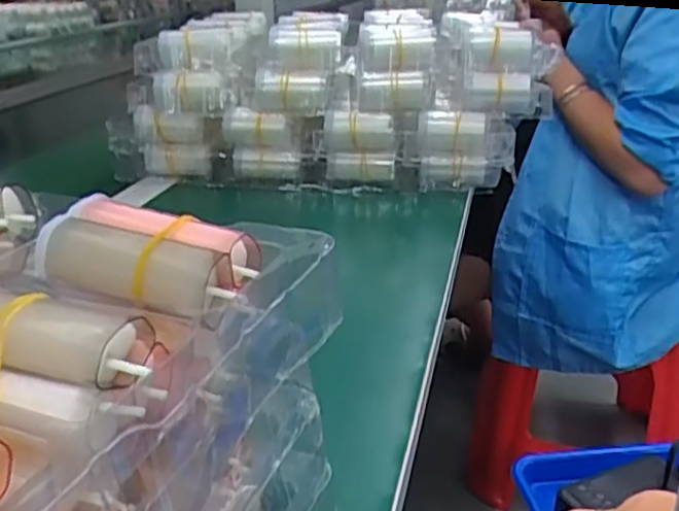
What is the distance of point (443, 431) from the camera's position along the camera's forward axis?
57.36 inches

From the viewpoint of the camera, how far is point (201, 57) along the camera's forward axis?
646 mm

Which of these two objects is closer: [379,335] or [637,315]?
[379,335]

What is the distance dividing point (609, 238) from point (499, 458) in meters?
0.448

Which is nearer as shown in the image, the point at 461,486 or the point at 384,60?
the point at 384,60

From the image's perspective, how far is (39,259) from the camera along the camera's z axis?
22.5 centimetres

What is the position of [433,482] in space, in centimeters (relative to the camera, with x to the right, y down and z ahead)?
(17.4, 41.8, 126.6)

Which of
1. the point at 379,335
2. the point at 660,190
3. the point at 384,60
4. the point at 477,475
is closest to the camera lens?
the point at 379,335

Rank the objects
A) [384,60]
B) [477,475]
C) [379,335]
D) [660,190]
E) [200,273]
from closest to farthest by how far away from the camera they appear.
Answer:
[200,273] < [379,335] < [384,60] < [660,190] < [477,475]

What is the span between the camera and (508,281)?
1.083 meters

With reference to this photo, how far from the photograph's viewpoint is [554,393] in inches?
60.96

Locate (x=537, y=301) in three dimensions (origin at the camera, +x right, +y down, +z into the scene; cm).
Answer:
(31.1, 7.2, 107.8)

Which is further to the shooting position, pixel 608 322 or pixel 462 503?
pixel 462 503

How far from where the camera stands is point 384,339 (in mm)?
409

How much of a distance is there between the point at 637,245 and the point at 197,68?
2.275 ft

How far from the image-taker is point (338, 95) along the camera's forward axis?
2.153 ft

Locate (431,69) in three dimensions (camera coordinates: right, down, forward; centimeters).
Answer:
(8.7, -17.5, 64.8)

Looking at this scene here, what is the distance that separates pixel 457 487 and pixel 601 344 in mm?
404

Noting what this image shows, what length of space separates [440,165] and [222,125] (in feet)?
0.703

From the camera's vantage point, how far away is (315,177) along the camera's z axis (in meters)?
0.679

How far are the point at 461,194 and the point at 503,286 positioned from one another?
47.4 cm

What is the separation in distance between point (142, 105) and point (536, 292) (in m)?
0.674

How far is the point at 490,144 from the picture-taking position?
0.647m
